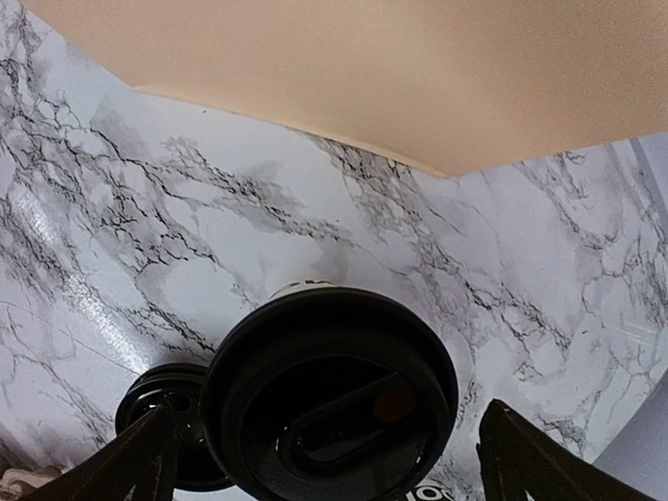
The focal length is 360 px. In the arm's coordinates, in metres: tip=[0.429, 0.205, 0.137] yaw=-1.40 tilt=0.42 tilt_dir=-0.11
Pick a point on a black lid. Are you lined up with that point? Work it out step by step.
Black lid: pixel (330, 391)
Where the gripper would land: (326, 418)
Offset right in the picture ≈ 0.001 m
Offset up in the picture ≈ 0.008 m
Picture right, in the arm's axes = (cos(yaw), sin(yaw)) = (cos(-1.40), sin(-1.40)) = (0.170, -0.985)
Picture up, in the arm's axes = (-sin(yaw), cos(yaw)) = (0.985, 0.170)
Move = offset right × picture right + offset up × picture up = 0.001 × (0.170, -0.985) + 0.008 × (0.985, 0.170) = (0.008, 0.000) m
New position = tip + move = (0.429, 0.205) + (0.008, 0.000) = (0.437, 0.205) m
Distance to move = √(0.008² + 0.000²) = 0.008 m
Lined up (within 0.02 m)? 0.008 < 0.02, so yes
